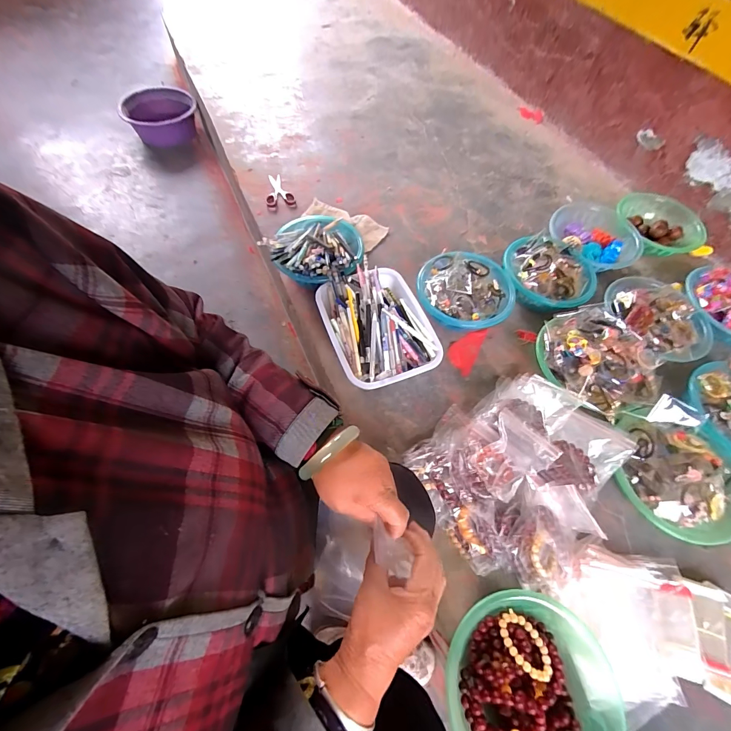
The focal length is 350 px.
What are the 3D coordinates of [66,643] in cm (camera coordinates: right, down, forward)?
(-13.4, 12.4, 15.9)

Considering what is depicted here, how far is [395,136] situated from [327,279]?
75.0cm

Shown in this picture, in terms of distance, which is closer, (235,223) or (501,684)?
(501,684)

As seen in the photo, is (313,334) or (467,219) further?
(467,219)

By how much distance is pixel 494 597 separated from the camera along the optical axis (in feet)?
1.791

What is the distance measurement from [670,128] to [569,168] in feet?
0.884

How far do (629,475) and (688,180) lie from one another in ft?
3.104

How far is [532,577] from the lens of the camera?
1.913 ft

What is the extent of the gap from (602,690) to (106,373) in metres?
0.781

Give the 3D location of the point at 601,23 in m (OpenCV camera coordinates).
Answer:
(0.695, -1.007, 1.043)

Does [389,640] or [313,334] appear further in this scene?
[313,334]

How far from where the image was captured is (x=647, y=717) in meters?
0.532

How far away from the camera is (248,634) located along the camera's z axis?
245 millimetres

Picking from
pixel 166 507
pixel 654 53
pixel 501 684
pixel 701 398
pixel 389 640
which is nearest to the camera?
pixel 166 507

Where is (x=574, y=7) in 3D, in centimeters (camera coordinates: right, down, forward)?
(63.5, -108.5, 107.4)

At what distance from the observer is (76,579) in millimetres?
151

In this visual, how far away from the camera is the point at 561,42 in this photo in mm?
1156

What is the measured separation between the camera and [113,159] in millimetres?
1524

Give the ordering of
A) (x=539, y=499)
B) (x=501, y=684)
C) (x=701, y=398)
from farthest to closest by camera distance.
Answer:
(x=701, y=398), (x=539, y=499), (x=501, y=684)

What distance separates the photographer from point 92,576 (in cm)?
15.6

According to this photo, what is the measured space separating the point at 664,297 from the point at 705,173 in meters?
0.478

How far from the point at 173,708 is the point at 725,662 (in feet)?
2.640

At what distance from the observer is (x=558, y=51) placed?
119.8 centimetres
